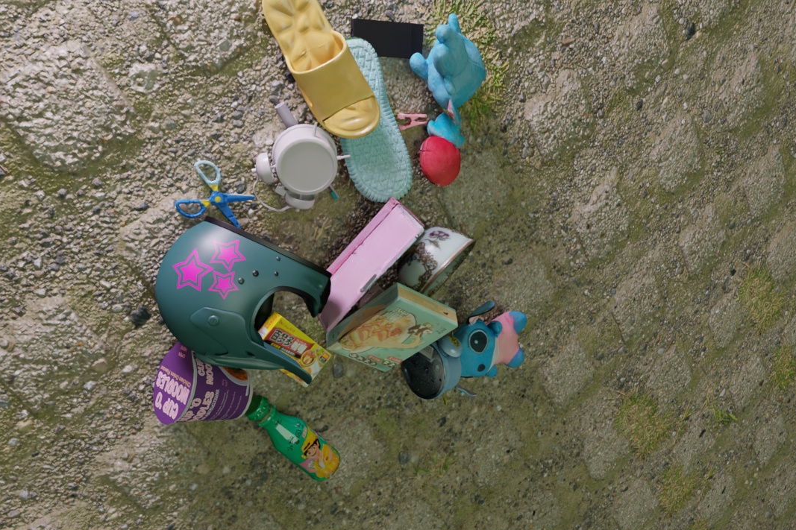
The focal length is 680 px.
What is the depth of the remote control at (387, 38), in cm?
114.3
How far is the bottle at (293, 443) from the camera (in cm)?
121.5
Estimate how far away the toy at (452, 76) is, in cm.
114.5
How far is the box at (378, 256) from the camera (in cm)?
114.4
